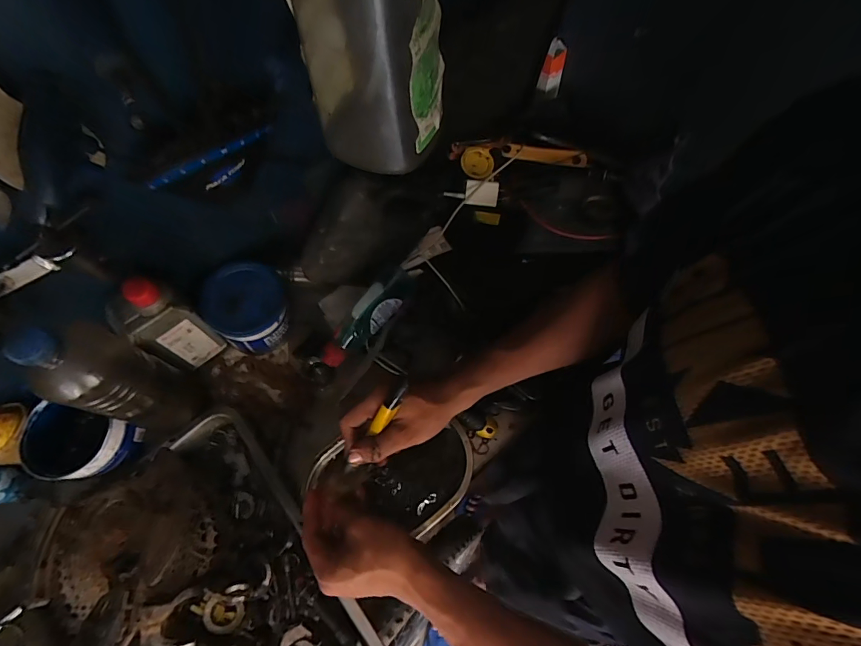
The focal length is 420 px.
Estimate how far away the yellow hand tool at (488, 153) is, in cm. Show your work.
Edges: (460, 165), (584, 152)
True size across the view: about 19.5 cm
Apparent size = sqrt((584 - 460)^2 + (165 - 152)^2) = 125 px
Depth = focal length * true size / apparent size = 420 * 19.5 / 125 = 65.5 cm
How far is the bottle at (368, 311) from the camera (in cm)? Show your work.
Edges: (407, 273), (327, 364)
True size across the view: about 17.1 cm
Apparent size = sqrt((407 - 327)^2 + (364 - 273)^2) = 121 px
Depth = focal length * true size / apparent size = 420 * 17.1 / 121 = 59.4 cm
